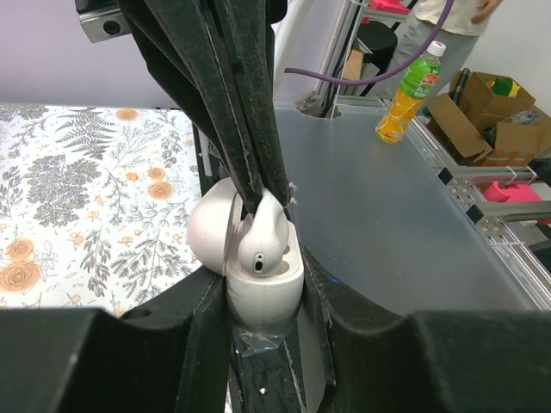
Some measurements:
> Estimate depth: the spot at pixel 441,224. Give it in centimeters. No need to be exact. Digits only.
63
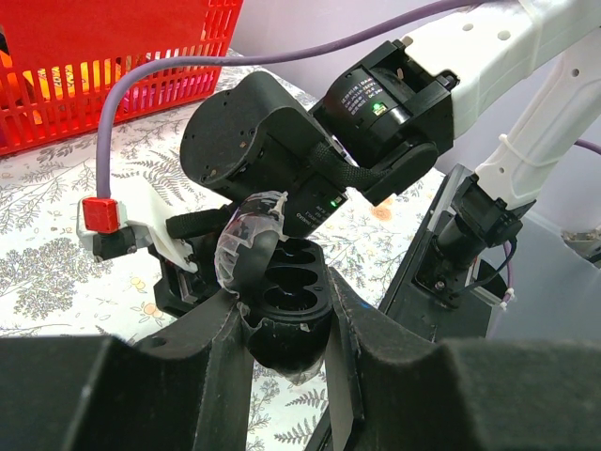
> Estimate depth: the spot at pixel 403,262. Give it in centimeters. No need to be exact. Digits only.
53
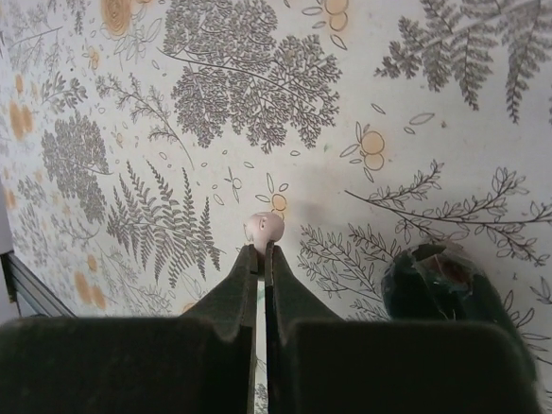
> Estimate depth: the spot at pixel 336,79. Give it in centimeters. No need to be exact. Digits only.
16
